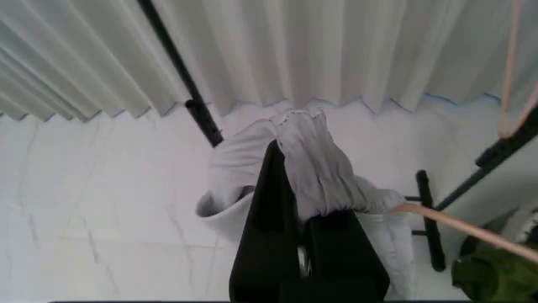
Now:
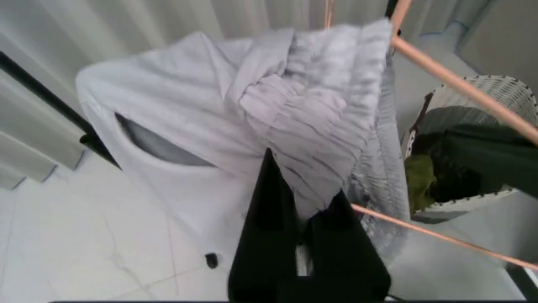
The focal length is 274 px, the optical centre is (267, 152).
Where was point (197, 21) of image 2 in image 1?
[323, 14]
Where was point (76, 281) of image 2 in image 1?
[135, 215]
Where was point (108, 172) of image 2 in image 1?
[189, 129]
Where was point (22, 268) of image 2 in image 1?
[100, 185]
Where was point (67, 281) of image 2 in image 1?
[128, 211]
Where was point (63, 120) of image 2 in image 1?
[170, 72]
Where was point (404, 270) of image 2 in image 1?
out of view
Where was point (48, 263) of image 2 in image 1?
[119, 189]
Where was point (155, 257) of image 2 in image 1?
[204, 223]
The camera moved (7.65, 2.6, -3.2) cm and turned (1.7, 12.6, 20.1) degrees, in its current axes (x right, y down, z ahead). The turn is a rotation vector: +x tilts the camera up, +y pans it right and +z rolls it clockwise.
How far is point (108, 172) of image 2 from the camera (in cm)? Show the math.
In image 1: (189, 129)
Lens distortion: small
Corrected for the turn = (189, 129) rotated by (-1.7, -12.6, -20.1) degrees = (117, 177)
Parallax in x = 117 - 108 = 9 px, too small to triangulate
Depth by eye ≈ 143.3 cm
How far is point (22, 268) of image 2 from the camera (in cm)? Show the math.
In image 1: (100, 185)
Lens distortion: small
Corrected for the turn = (100, 185) rotated by (-1.7, -12.6, -20.1) degrees = (31, 277)
Parallax in x = 31 - 22 = 9 px, too small to triangulate
Depth by eye ≈ 126.0 cm
